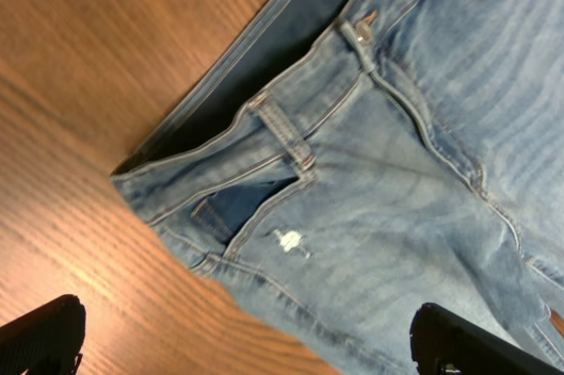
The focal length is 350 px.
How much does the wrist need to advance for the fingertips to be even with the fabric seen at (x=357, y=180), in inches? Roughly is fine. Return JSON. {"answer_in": 7}
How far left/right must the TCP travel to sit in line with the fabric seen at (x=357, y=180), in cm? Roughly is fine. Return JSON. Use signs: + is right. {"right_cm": 9}
